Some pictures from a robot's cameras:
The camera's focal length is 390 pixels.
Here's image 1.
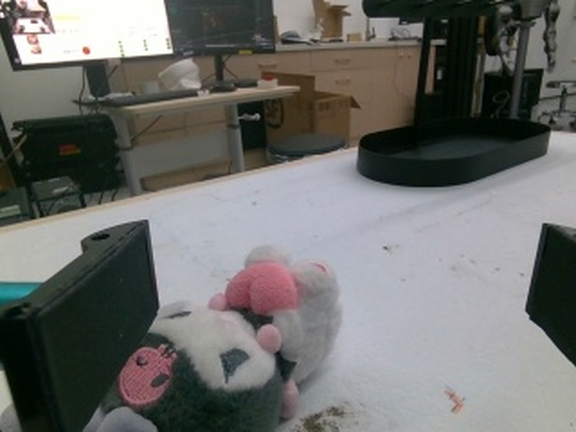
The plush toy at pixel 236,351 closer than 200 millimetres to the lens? yep
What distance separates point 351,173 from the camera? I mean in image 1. 464 millimetres
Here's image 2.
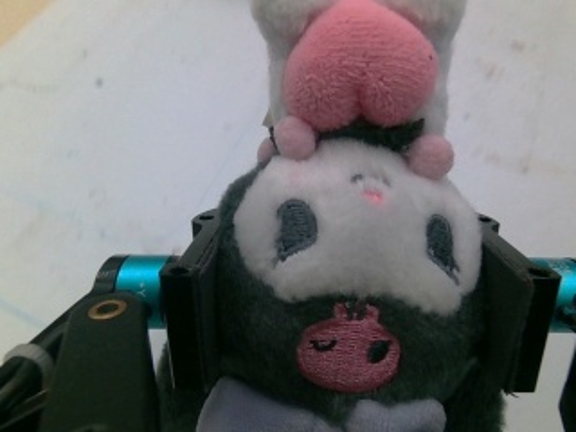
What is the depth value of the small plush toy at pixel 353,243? 60 millimetres
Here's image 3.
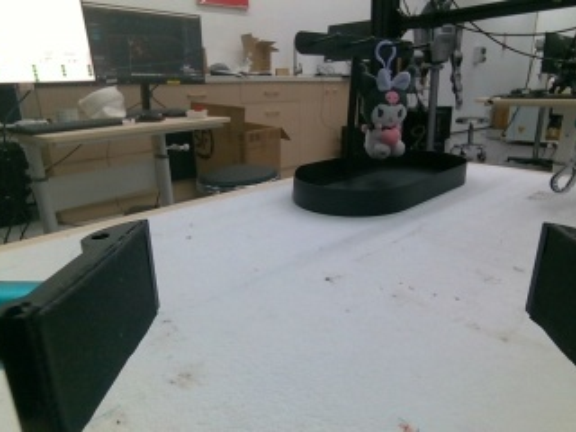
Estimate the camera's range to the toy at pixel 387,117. 527 millimetres
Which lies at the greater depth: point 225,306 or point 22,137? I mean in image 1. point 22,137
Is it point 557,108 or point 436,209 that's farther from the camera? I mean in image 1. point 557,108
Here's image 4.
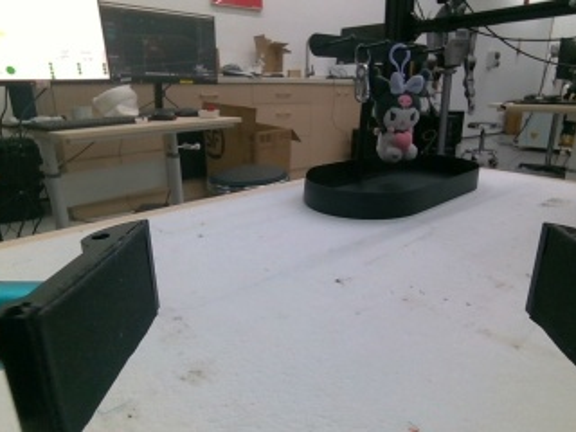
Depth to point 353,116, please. 3495 millimetres
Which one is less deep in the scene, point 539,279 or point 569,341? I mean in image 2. point 539,279
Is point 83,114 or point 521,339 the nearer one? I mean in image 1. point 521,339
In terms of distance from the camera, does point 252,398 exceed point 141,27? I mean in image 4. nope
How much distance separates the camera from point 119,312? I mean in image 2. 66 millimetres
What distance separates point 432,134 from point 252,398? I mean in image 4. 3800 millimetres
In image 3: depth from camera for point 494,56 4249 millimetres
